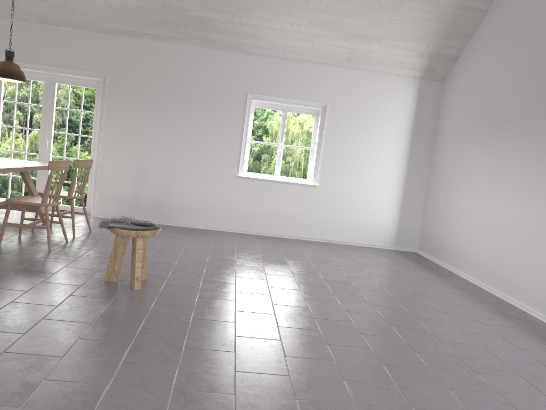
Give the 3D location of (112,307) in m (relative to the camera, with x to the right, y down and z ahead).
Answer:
(-1.13, 0.72, 3.33)

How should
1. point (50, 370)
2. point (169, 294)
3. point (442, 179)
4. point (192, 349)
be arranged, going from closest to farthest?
point (50, 370)
point (192, 349)
point (169, 294)
point (442, 179)

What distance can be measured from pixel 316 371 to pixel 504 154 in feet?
12.6

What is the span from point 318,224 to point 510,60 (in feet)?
11.0

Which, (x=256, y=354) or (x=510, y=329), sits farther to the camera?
(x=510, y=329)

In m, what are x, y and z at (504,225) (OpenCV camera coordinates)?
(2.53, 0.22, 5.17)

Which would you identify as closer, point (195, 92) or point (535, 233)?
point (535, 233)

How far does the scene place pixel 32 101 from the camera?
6.96 metres

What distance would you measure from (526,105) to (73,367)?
4.91 meters

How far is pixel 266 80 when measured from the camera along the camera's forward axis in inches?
275

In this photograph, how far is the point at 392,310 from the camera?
4.10 metres

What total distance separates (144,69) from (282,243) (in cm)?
321

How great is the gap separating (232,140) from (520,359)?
15.9 ft

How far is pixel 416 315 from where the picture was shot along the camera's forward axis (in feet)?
13.3

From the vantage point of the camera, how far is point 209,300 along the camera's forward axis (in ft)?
12.3

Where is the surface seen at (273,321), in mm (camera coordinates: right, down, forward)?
(2, 850, 3448)

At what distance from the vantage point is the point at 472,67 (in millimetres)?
6323

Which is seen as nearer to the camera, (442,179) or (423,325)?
(423,325)

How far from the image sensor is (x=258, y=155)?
7.30 metres

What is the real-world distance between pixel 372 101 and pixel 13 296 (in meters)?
5.53

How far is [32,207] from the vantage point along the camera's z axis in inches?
234

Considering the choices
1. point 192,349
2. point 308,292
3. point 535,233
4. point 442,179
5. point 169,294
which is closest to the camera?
point 192,349

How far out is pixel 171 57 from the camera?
6840 mm
